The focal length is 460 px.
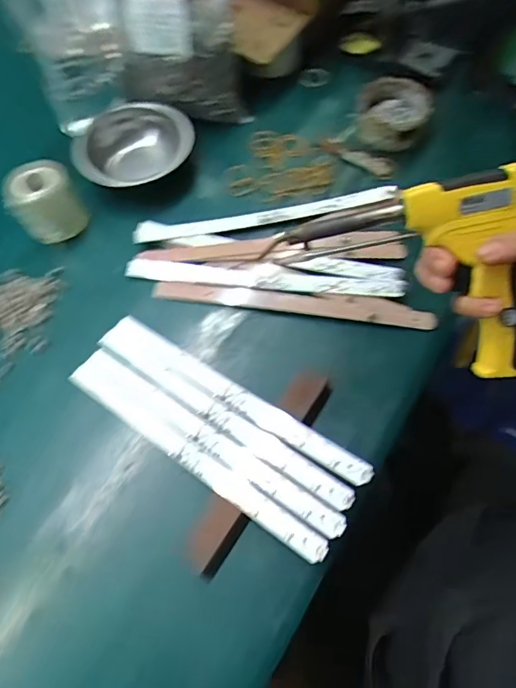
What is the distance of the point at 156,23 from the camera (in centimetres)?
51.3

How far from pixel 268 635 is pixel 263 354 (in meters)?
0.241

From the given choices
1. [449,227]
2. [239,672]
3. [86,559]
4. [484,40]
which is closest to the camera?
[449,227]

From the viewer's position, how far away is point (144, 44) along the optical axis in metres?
0.529

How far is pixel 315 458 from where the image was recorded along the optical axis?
0.388 meters

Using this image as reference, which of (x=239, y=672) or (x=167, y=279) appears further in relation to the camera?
(x=167, y=279)

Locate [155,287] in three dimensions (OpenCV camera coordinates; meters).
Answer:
(-0.110, -0.061, 0.498)

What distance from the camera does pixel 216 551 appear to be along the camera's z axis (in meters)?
0.377

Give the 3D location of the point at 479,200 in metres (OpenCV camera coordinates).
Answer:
(0.148, -0.096, 0.309)

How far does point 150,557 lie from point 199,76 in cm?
52.6

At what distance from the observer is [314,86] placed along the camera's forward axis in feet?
2.065

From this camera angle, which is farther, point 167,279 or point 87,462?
point 167,279

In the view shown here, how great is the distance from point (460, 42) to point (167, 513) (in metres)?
0.660

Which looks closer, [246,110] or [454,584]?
[454,584]

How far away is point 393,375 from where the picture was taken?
17.43 inches

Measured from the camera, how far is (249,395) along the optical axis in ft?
1.411

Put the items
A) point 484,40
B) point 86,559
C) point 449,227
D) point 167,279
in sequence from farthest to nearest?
1. point 484,40
2. point 167,279
3. point 86,559
4. point 449,227

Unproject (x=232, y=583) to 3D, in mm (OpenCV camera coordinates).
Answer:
(-21, 192, 371)

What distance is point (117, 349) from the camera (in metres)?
0.469

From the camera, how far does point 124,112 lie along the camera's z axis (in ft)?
1.901

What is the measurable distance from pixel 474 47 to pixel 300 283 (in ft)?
1.334

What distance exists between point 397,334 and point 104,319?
11.90 inches

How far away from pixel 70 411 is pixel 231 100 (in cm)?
42.7
